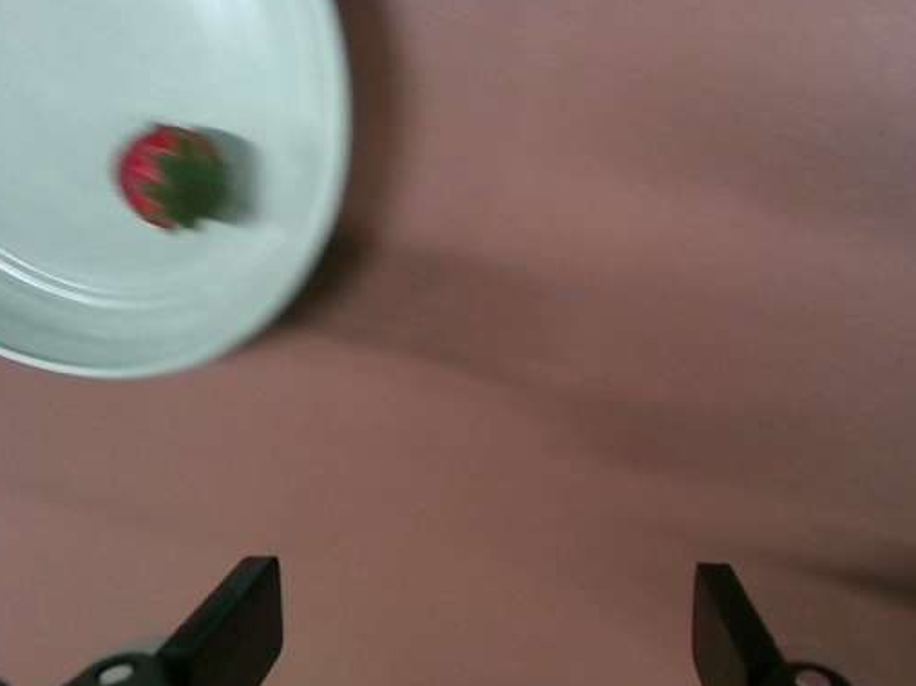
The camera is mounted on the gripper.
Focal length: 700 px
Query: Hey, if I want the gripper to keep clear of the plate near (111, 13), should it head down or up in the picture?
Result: Down.
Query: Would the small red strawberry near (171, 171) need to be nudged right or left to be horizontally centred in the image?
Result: Right.
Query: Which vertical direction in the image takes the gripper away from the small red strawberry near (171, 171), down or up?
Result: Down.
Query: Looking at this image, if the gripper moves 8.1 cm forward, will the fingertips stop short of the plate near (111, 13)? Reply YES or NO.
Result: NO.
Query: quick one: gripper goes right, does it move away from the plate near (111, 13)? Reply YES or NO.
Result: YES.
